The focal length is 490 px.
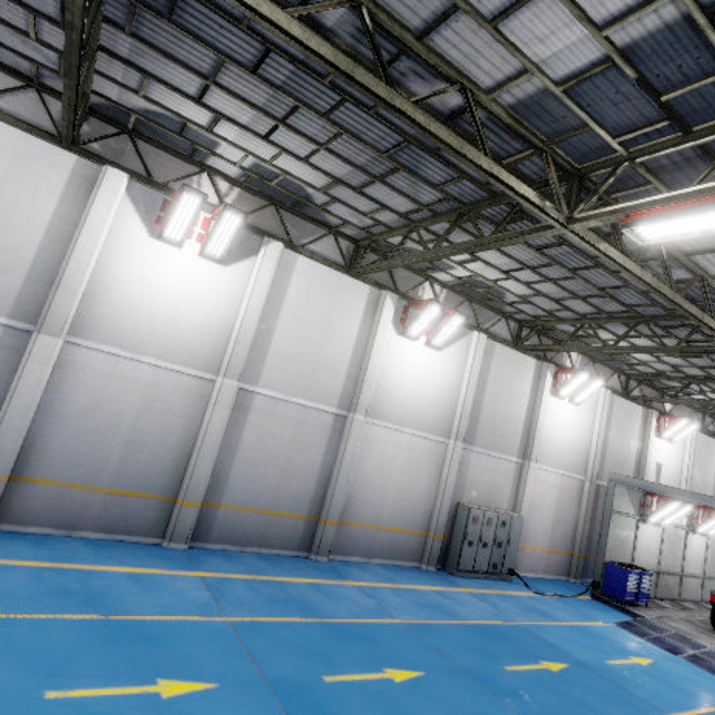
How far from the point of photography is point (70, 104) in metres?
8.80

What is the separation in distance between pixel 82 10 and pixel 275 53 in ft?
8.59

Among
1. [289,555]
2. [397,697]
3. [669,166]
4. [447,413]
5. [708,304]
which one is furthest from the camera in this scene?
[447,413]

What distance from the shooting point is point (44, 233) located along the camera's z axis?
10.9m

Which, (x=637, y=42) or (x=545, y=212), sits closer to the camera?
(x=637, y=42)

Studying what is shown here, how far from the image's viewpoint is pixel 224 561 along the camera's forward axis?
12.4 m

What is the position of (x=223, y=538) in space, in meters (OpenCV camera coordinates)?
(-3.35, 4.52, 13.17)

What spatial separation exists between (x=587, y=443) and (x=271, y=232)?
1589 cm

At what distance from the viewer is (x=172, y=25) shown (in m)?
7.58

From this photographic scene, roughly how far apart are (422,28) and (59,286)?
29.7ft

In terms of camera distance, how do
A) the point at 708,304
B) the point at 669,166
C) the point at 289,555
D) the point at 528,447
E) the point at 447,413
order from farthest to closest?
the point at 528,447 → the point at 447,413 → the point at 289,555 → the point at 708,304 → the point at 669,166

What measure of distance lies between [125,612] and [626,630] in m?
14.2

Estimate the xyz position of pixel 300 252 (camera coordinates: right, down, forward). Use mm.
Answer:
(-1571, -3018, 13886)

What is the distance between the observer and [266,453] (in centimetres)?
1366

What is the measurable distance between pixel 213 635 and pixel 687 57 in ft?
35.7

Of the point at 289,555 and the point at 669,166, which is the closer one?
the point at 669,166

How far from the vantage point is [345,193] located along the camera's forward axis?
12.0m

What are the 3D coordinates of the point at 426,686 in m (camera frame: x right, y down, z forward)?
(1.22, 5.52, 8.78)

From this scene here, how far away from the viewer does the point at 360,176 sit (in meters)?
10.9

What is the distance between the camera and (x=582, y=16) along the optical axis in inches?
211

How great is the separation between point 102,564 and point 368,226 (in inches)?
390

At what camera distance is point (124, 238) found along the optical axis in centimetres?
1168

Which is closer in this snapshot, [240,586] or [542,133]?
[542,133]
